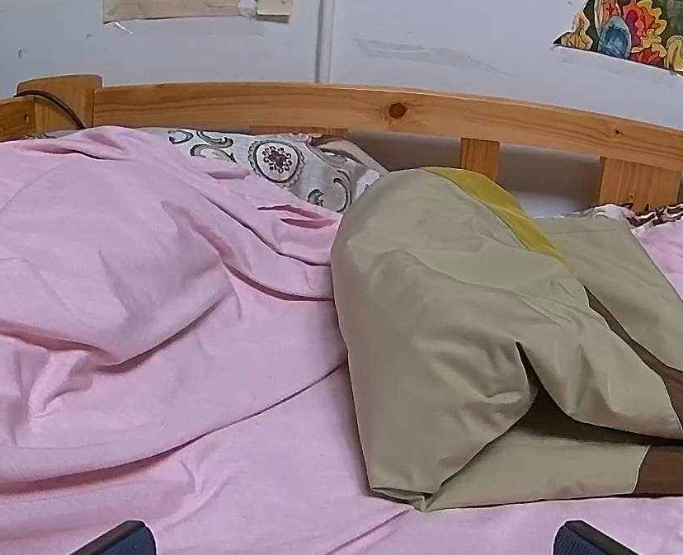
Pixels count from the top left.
**If I'm looking through this camera, how far away is the folded beige garment near (480, 345)? No need to be exact. Tell me briefly.**
Depth: 31 centimeters.

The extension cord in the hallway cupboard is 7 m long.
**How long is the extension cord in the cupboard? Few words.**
7 m long

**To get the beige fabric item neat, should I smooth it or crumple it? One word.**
Smooth

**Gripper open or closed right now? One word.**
Open

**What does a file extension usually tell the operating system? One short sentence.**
It indicates the file's type, so the OS knows which program to open it with.

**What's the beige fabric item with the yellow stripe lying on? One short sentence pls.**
It's lying on the pink sheet.

